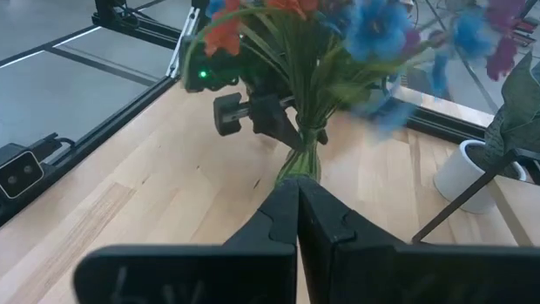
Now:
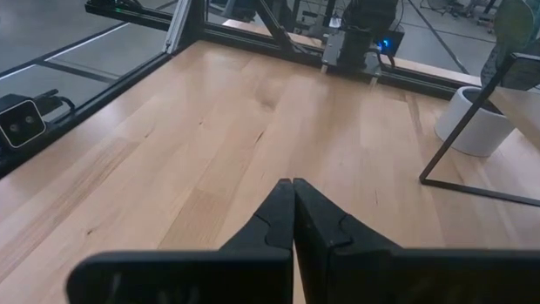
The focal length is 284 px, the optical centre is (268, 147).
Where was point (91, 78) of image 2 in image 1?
[97, 68]
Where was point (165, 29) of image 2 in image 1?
[171, 47]
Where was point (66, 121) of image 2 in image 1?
[65, 162]
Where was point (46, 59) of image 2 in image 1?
[55, 45]
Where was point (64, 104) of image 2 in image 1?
[63, 144]
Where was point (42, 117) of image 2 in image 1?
[40, 163]
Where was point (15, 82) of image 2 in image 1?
[22, 68]
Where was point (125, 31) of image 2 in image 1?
hidden
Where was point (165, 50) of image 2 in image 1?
[169, 75]
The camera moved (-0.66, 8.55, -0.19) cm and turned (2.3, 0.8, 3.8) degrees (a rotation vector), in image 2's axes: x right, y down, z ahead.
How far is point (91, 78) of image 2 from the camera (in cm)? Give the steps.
Same point in image 1: (97, 68)
Lens distortion: small
Corrected for the turn = (97, 68) rotated by (-2.3, -0.8, -3.8) degrees = (89, 91)
Parallax in y = 91 − 78 = 13 px
Pixels from centre = 91 − 147 = -56 px
Depth = (focal length × move down − pixels from centre × move ahead) ÷ parallax = (284 × 8.55 − (-56) × (-0.19)) ÷ 13 = (2428.2 − 10.64) ÷ 13 = 2417.56 ÷ 13 = 186.0 cm
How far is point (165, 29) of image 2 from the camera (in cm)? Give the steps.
Same point in image 1: (171, 47)
Lens distortion: small
Corrected for the turn = (171, 47) rotated by (-2.3, -0.8, -3.8) degrees = (162, 66)
Parallax in y = 66 − 29 = 37 px
Pixels from centre = 66 − 147 = -81 px
Depth = (focal length × move down − pixels from centre × move ahead) ÷ parallax = (284 × 8.55 − (-81) × (-0.19)) ÷ 37 = (2428.2 − 15.39) ÷ 37 = 2412.81 ÷ 37 = 65.2 cm
